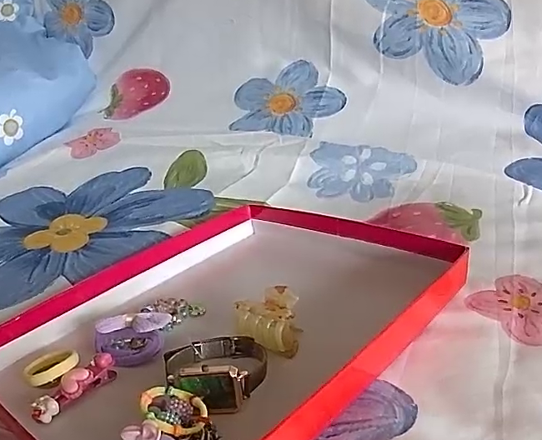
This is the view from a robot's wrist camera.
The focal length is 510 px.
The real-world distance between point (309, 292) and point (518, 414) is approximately 172 millimetres.
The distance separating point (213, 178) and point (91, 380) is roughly 327 millimetres.
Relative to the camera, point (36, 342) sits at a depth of 321 millimetres.
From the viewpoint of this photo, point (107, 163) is 629 millimetres away.
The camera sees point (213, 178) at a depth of 564 millimetres.
